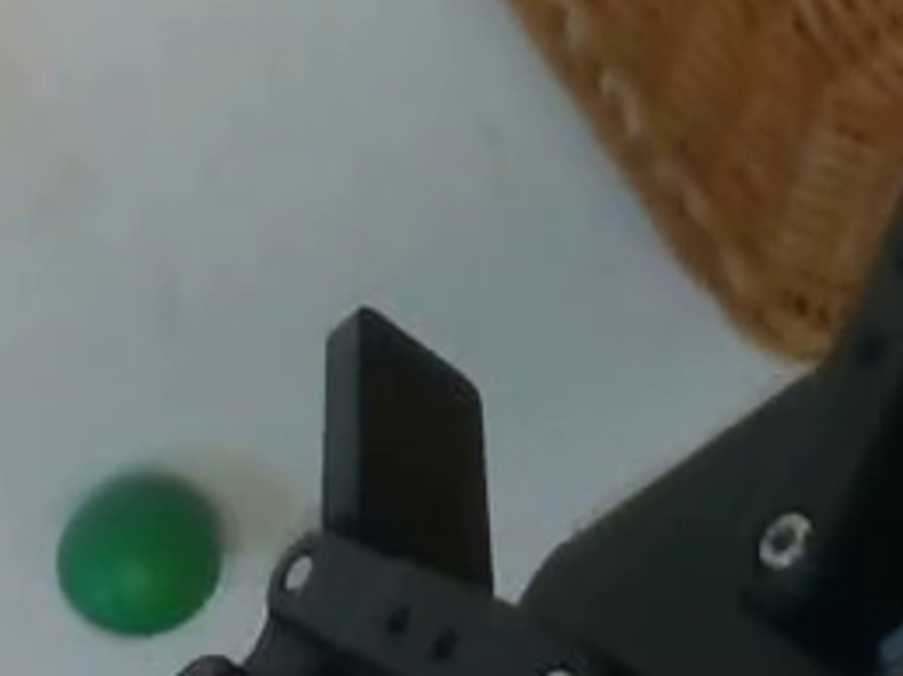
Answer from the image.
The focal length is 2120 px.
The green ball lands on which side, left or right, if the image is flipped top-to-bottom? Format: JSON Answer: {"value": "left"}
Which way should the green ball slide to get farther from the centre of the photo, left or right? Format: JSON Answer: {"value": "left"}
